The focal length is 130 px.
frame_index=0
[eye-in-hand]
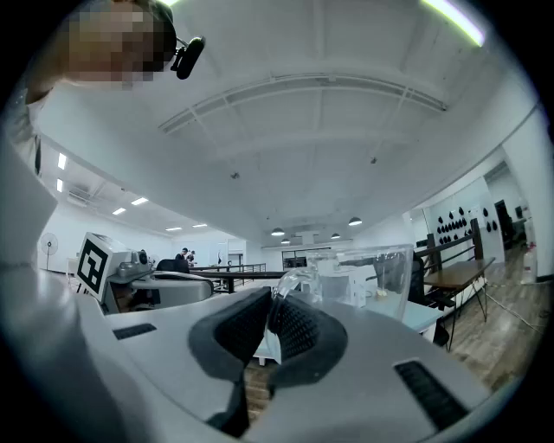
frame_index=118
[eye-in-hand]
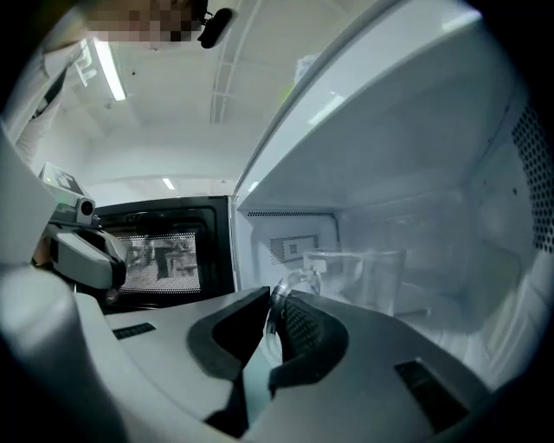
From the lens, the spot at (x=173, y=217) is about 0.19 m away.
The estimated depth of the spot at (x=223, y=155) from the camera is 2.37 m.
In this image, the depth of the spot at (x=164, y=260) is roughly 0.19 m.
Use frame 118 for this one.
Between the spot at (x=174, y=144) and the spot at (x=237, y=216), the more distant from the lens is the spot at (x=174, y=144).
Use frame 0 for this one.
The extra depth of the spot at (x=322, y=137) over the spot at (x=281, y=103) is 0.66 m.
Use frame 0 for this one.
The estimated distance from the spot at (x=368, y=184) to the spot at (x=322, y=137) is 2.72 m.
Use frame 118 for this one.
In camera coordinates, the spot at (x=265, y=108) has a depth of 2.19 m.
